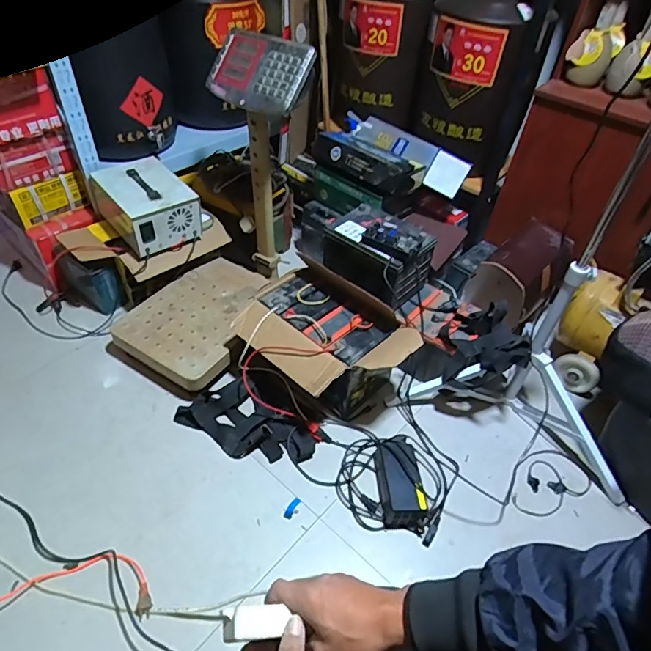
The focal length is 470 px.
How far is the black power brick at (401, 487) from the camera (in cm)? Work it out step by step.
Endpoints: (392, 437), (409, 529)
Actual span ≈ 20.9 cm
Span in pixels = √((409 − 392)² + (529 − 437)²) = 94 px
Depth = focal length × actual span ÷ span in pixels = 470 × 20.9 ÷ 94 = 104.5 cm
